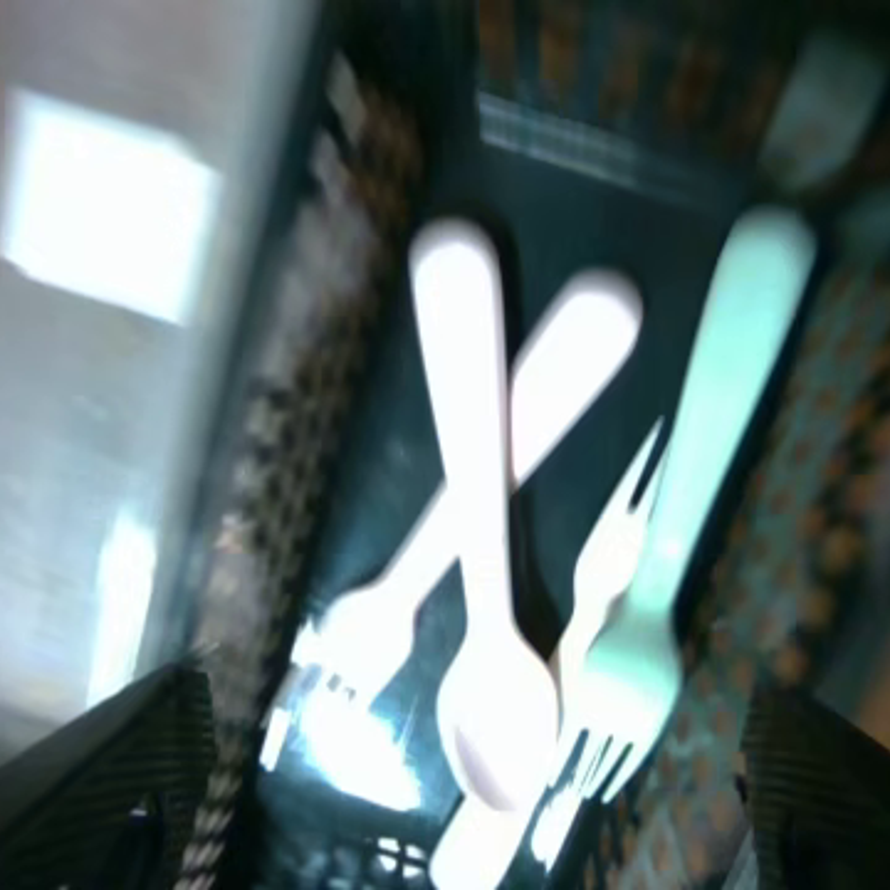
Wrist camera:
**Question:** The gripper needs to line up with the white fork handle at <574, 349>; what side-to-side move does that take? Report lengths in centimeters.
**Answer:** Right by 2.7 cm

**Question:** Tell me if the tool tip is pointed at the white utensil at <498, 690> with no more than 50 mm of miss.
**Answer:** No

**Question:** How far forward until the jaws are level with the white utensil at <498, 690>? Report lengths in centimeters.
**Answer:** 10.6 cm

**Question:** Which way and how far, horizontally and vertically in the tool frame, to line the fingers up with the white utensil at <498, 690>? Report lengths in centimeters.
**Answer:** Right by 0.7 cm, down by 8.8 cm

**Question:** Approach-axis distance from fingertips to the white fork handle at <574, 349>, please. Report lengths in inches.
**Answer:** 5.3 in

